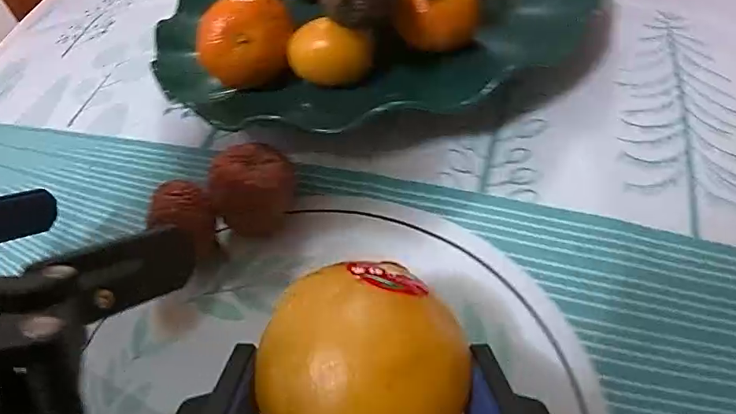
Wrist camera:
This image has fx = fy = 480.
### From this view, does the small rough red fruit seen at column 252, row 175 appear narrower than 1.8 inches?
yes

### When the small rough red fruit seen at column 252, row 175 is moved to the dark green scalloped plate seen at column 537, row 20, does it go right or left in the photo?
right

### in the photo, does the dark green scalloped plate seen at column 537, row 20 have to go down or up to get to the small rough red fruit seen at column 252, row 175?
down

